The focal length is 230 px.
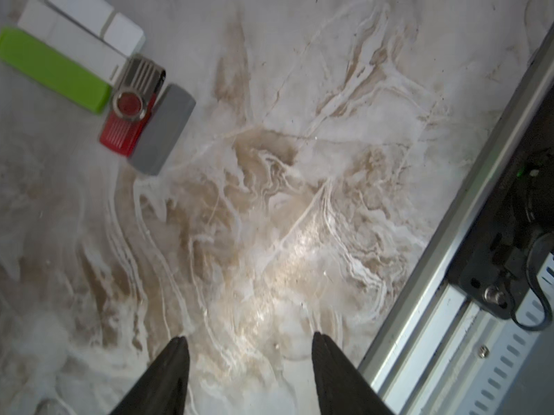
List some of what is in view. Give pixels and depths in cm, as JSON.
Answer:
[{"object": "metal clip", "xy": [130, 107], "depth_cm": 12.5}]

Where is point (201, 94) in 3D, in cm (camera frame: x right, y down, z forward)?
(-4.9, -6.7, 14.5)

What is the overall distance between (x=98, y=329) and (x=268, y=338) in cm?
11.3

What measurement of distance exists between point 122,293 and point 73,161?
0.264 ft

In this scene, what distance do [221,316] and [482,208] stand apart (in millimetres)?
221

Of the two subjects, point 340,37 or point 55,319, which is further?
point 340,37

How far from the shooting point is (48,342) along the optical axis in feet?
0.411

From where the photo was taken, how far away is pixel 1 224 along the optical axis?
0.116 m

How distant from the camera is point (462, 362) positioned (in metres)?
0.215

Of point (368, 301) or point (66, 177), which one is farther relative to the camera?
point (368, 301)

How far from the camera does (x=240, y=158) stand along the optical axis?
154mm

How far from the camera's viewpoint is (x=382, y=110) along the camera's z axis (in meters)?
0.183

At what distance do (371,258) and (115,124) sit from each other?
19.4 cm

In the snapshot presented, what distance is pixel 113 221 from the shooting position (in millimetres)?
133

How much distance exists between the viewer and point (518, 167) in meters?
0.210

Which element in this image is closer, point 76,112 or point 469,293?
point 76,112

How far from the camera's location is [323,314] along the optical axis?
7.04 inches

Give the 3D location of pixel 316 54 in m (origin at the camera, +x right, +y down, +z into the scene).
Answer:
(0.026, -0.099, 0.166)
